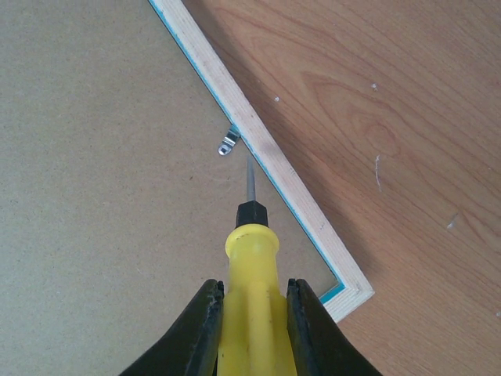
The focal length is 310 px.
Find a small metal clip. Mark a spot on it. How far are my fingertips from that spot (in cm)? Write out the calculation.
Where the fingertips would meet: pixel (254, 290), depth ≈ 9.6 cm
Small metal clip: pixel (232, 136), depth ≈ 19.6 cm
Ahead = object depth - fingertip depth = 19.6 - 9.6 = 10.0 cm
Right of the fingertips ≈ -1.3 cm
Down from the fingertips ≈ -6.4 cm
Straight-line distance = √(ahead² + right² + down²) = √(10.0² + (-1.3)² + (-6.4)²) = 11.9 cm
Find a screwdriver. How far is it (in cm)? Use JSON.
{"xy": [254, 344], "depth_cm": 7.7}
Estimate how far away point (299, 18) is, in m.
0.201
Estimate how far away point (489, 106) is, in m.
0.218
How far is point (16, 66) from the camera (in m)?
0.183
